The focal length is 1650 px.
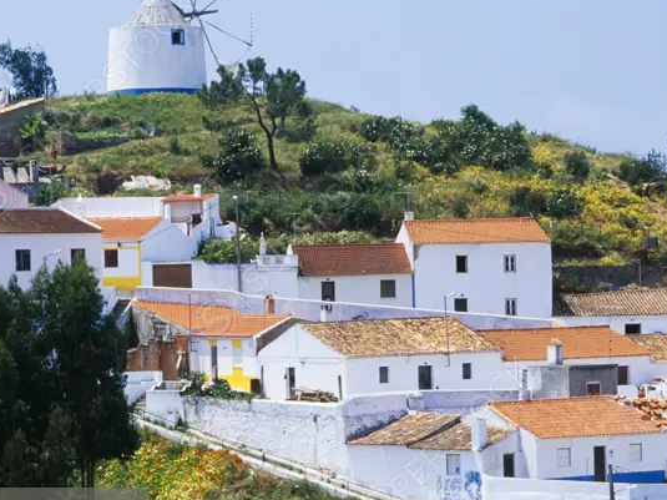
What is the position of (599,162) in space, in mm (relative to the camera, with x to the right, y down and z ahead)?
(9968, -3280, 61487)

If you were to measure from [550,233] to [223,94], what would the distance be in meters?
16.5

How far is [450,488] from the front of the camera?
32.0 m

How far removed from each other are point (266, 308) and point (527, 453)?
433 inches

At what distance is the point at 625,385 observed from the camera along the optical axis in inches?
1481

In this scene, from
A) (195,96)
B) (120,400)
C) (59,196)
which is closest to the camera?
(120,400)

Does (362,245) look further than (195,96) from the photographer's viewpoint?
No

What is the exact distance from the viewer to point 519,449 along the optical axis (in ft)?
106

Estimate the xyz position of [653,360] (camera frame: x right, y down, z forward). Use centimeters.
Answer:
(757, 262, 3861)

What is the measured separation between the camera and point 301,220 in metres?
51.1

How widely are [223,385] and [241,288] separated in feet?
21.2

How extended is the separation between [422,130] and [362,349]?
90.5ft

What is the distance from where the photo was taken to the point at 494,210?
53401 millimetres

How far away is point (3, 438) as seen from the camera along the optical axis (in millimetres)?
29865

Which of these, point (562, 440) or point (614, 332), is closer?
point (562, 440)

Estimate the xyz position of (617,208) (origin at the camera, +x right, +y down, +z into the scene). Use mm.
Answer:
(9506, -1379, 54741)

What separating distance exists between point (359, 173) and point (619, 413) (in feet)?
77.3

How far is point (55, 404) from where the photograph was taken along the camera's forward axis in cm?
3064

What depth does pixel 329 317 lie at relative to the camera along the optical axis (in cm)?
4083

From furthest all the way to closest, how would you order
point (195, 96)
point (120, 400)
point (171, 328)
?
point (195, 96) > point (171, 328) > point (120, 400)

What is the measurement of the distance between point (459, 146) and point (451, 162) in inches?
34.5

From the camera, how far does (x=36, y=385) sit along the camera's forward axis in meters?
31.1
